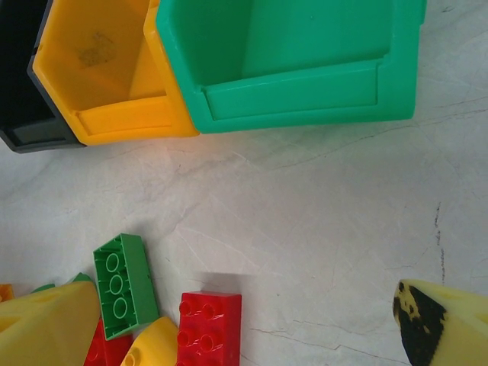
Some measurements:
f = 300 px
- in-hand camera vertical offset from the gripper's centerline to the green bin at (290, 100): Up by 4.3 cm
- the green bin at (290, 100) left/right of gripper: Right
